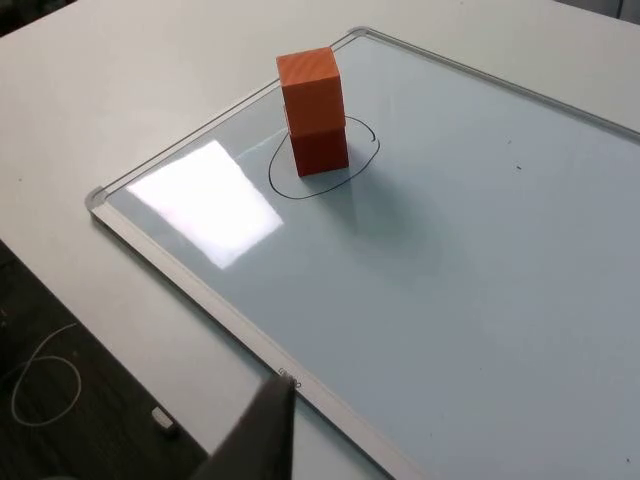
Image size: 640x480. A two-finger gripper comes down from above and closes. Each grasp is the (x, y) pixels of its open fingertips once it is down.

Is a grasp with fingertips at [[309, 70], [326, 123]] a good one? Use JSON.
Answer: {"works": true}

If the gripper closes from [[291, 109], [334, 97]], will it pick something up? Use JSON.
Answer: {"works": false, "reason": "too_narrow"}

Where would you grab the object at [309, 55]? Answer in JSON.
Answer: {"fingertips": [[271, 103], [350, 89]]}

